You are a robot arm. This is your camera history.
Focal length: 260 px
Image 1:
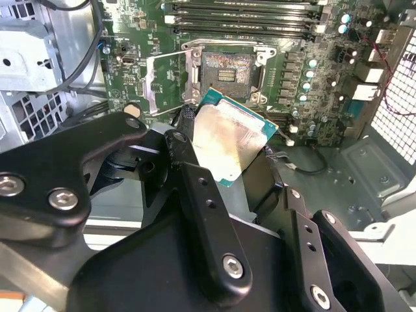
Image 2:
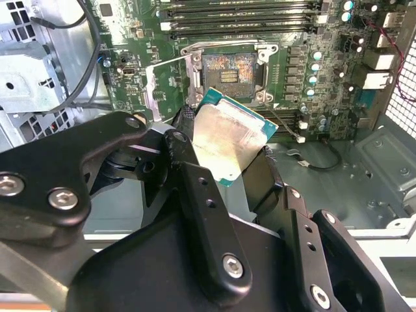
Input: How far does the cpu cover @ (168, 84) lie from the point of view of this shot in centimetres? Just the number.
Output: 29.6
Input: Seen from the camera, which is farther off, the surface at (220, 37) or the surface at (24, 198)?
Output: surface at (220, 37)
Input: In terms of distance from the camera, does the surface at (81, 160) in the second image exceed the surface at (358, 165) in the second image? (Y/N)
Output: N
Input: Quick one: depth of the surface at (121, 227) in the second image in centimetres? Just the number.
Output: 22.9
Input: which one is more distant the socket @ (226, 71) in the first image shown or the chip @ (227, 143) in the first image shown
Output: socket
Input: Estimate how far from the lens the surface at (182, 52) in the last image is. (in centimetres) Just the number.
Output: 27.4
